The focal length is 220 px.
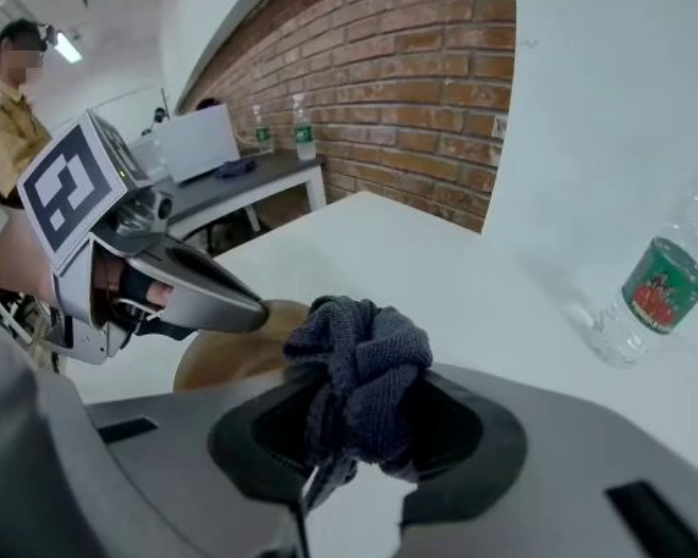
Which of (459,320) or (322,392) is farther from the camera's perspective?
(459,320)

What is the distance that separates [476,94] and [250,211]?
5.708 ft

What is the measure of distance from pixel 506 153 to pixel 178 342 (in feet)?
1.474

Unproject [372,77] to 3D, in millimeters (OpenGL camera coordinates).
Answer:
(52, 514, -414)

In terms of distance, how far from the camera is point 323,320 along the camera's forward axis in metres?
0.104

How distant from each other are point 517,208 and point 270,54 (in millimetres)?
1066

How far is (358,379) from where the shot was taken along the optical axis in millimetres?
91

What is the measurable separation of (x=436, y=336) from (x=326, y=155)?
74.7 centimetres

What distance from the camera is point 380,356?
0.089m

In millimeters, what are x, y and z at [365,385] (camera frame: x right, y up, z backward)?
(6, -45, -88)

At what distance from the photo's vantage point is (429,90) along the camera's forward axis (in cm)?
34.8

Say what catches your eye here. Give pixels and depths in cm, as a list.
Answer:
- bunched dark cloth [358,355]: 9.2 cm

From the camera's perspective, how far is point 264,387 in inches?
3.07

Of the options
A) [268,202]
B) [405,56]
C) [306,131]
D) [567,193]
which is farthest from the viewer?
[268,202]

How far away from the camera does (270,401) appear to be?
69 mm

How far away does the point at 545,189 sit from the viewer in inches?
7.23

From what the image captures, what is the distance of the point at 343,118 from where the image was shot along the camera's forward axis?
563mm

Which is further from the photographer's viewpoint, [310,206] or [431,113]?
[310,206]
